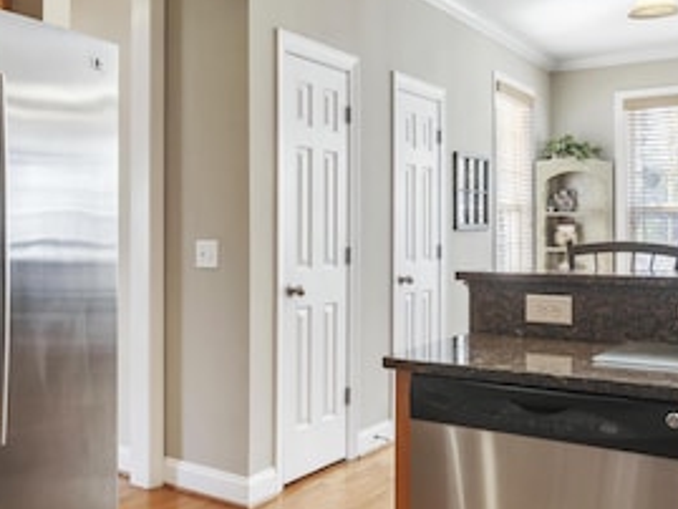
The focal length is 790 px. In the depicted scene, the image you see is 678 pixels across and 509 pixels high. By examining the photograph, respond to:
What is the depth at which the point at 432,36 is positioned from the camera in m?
5.24

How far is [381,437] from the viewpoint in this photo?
4.55 metres

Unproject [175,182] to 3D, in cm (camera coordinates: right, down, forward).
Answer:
(-76, -33, 359)

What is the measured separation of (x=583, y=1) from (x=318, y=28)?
103 inches

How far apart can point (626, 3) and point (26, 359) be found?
5234 mm

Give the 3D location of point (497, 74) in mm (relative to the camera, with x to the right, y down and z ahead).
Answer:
(1162, -1385, 6421)

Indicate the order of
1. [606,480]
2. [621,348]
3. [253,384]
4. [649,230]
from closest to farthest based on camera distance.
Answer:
[606,480] < [621,348] < [253,384] < [649,230]

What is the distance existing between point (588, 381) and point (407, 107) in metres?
3.23

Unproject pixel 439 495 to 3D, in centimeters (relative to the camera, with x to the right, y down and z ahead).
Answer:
(22, 57, 197)

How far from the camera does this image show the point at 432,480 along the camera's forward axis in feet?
6.49

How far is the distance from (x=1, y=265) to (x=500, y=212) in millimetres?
5187

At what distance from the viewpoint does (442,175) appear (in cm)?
532

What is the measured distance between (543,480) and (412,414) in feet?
1.04

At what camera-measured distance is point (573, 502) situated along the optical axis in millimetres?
1835

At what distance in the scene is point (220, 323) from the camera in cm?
347

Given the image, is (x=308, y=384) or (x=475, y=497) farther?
(x=308, y=384)

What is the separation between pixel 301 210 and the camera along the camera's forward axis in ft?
12.4

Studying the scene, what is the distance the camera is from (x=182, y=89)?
356 cm

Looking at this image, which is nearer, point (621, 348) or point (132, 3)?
point (621, 348)

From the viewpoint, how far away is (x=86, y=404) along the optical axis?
212cm

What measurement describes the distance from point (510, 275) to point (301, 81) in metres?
1.71

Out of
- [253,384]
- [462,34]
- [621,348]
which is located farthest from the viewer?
[462,34]
